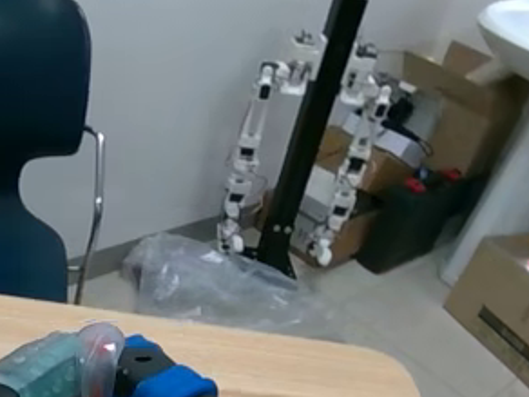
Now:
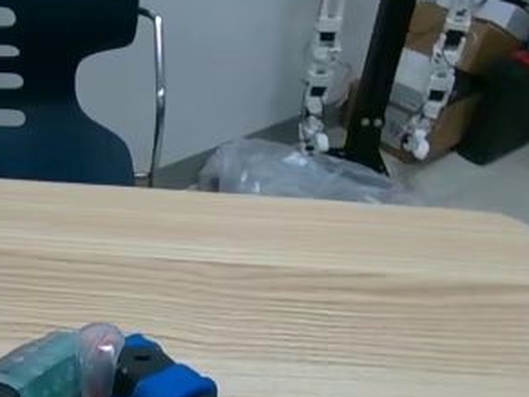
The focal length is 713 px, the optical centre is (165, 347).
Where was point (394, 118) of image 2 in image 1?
[302, 226]
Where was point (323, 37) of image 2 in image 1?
[243, 151]
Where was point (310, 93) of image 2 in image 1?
[229, 198]
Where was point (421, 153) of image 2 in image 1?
[324, 260]
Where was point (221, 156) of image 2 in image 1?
[145, 248]
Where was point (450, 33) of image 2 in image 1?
[353, 159]
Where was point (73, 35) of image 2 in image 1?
[22, 140]
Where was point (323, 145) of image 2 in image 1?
[238, 246]
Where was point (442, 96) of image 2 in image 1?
[345, 212]
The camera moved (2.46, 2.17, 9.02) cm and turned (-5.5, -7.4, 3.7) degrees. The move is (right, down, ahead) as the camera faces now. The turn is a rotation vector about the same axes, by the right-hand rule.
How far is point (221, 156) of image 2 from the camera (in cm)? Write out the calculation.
Same point in image 1: (145, 248)
Lens distortion: small
With the camera's turn undone = (145, 248) rotated by (5.5, 7.4, -3.7) degrees = (229, 175)
Shift in y = 175 - 156 = 19 px
Pixels from centre = 175 - 347 = -172 px
Depth = (focal length * move down - pixels from centre * move ahead) / shift = (713 * 2.17 - (-172) * 9.02) / 19 = (1547.21 - (-1551.44)) / 19 = 3098.65 / 19 = 163.1 cm
